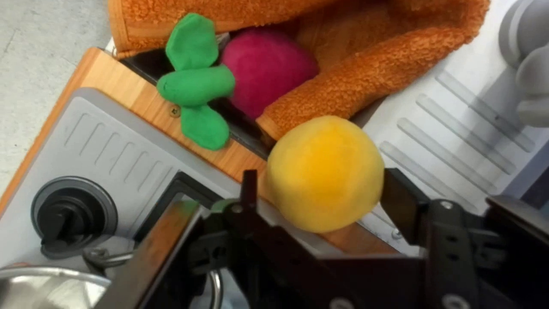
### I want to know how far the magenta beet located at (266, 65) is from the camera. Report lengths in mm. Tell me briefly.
The magenta beet located at (266, 65) is at a depth of 194 mm.

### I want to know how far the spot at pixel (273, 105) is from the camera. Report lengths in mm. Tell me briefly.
The spot at pixel (273, 105) is at a depth of 194 mm.

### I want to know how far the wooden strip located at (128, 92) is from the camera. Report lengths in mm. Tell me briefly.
The wooden strip located at (128, 92) is at a depth of 190 mm.

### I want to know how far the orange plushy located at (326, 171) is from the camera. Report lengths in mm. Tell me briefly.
The orange plushy located at (326, 171) is at a depth of 148 mm.

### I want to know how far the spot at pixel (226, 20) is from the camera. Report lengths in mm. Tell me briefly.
The spot at pixel (226, 20) is at a depth of 173 mm.

